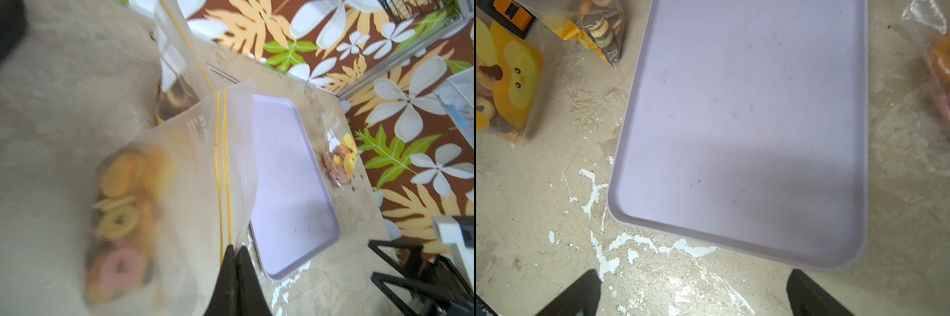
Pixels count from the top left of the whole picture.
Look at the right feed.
Q1. Distance and direction, both horizontal and vertical, from the gripper's aim to the held bag at [501, 83] (mm)? A rough figure will do. Count right and down as positive.
A1. (-287, -69)

Q2. Report the distance the held bag at [501, 83] lies ahead of the fingertips along the gripper's heading. I need it in mm. A rough figure will do.
A2. 247

